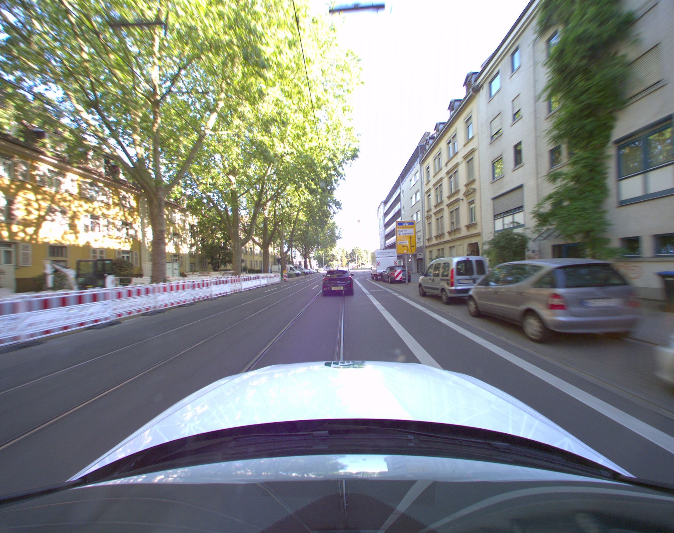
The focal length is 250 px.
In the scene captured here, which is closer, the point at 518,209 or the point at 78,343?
the point at 78,343

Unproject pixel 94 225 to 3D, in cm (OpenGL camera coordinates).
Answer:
(-2227, 349, -2273)

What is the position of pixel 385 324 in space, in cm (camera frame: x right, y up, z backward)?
(115, -153, -662)

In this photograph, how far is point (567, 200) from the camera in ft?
36.7

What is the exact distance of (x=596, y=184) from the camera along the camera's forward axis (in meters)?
10.0

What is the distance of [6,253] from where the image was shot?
660 inches

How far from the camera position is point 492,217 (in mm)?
17532

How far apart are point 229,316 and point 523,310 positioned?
8338mm

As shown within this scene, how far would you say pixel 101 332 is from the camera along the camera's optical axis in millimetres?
7093

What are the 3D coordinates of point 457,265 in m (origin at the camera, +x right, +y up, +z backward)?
(4.21, 0.00, -9.21)

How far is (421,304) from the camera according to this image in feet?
32.7

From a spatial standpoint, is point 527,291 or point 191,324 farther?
point 191,324

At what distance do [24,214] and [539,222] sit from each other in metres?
31.5

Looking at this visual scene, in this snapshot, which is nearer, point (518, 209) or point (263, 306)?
point (263, 306)

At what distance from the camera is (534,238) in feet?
45.2

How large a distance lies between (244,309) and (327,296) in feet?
14.8

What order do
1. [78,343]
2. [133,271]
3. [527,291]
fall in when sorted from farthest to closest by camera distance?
[133,271] → [78,343] → [527,291]

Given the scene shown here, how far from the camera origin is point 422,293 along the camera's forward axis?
40.0 ft

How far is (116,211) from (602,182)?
35656mm

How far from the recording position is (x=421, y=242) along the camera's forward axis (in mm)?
33822

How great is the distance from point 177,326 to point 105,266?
11474mm

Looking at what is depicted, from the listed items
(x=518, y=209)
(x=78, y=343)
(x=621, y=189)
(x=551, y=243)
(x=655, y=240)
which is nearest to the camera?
(x=78, y=343)

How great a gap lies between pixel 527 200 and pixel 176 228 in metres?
38.6
